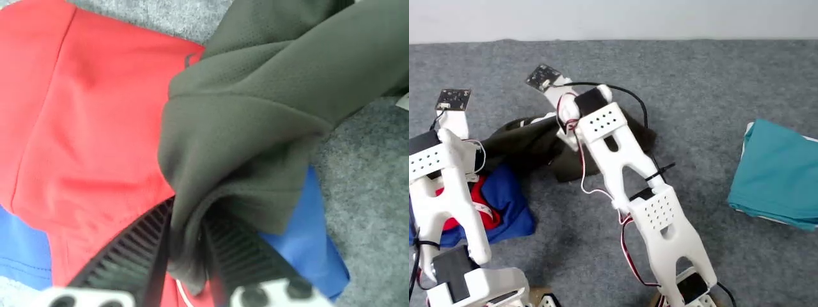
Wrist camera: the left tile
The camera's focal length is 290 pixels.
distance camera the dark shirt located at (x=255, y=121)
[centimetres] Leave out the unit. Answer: 9.6
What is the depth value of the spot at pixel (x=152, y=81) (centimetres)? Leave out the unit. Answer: 14.3
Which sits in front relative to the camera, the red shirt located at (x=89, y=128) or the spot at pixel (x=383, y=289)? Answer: red shirt located at (x=89, y=128)
